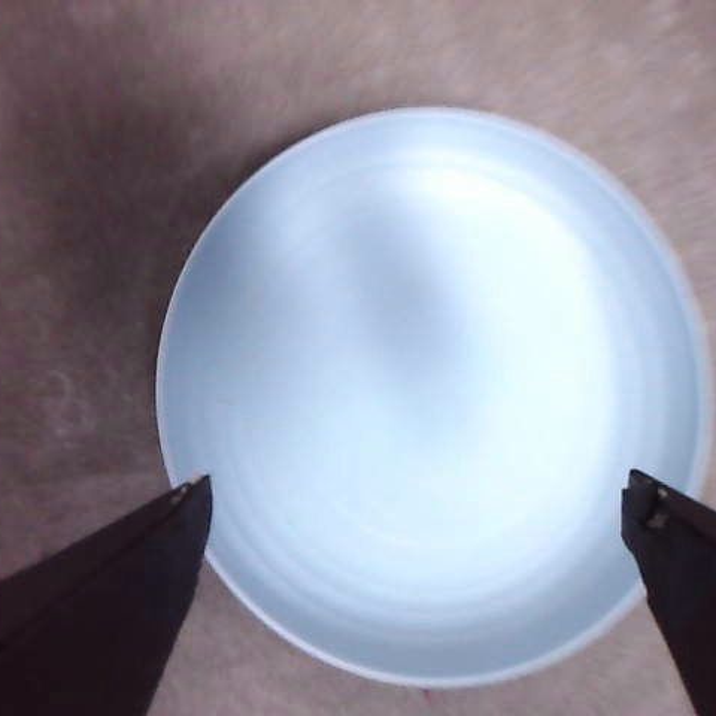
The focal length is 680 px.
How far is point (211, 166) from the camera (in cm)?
25.4
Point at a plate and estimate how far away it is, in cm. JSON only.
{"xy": [431, 331], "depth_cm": 26.3}
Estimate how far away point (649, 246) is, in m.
0.268
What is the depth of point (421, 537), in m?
0.253
